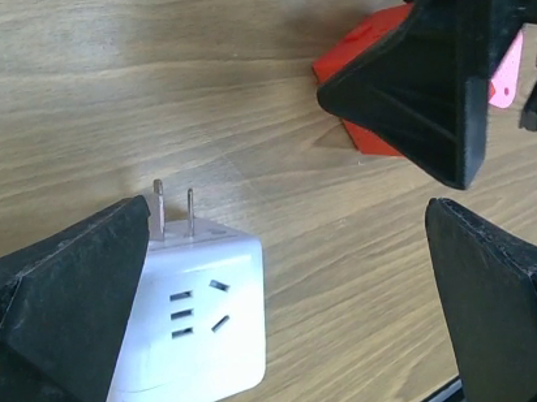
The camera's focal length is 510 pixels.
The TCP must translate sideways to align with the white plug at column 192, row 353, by 3.3 centimetres to the left.
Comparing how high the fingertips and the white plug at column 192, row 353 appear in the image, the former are higher.
